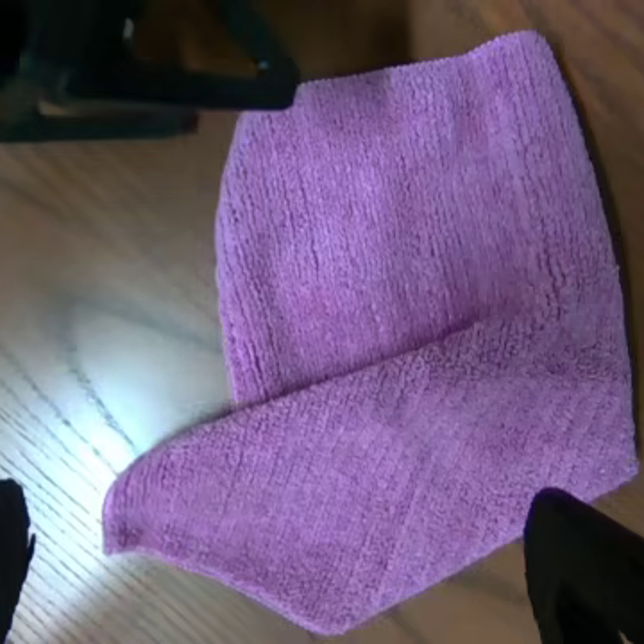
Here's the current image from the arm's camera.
How much more must the gripper move forward for its fingers to be level with the cloth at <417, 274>? Give it in m. Round it.
Approx. 0.17 metres

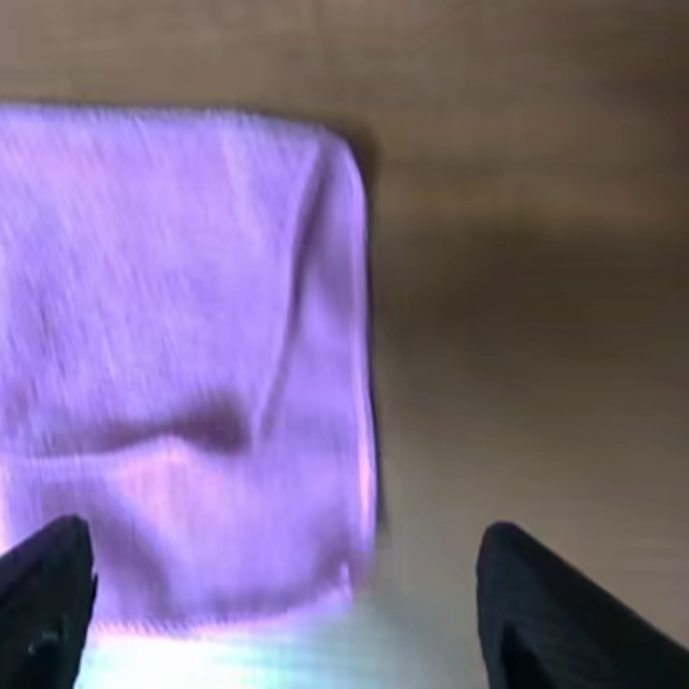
How much more must the gripper move forward for its fingers to be level with the cloth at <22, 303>? Give it in m. Round it.
Approx. 0.13 metres

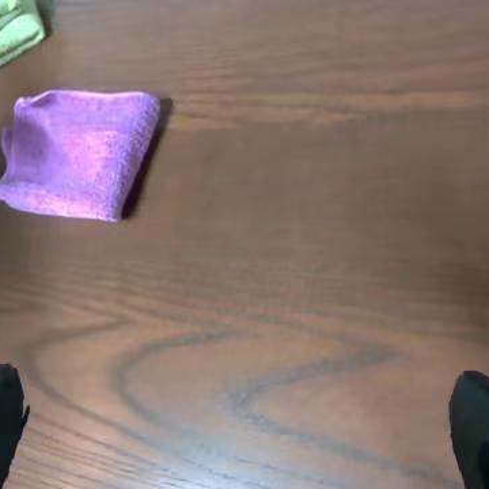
How much more must the gripper move forward for its fingers to be level with the cloth at <78, 136>? Give it in m. Round it.
Approx. 0.34 metres

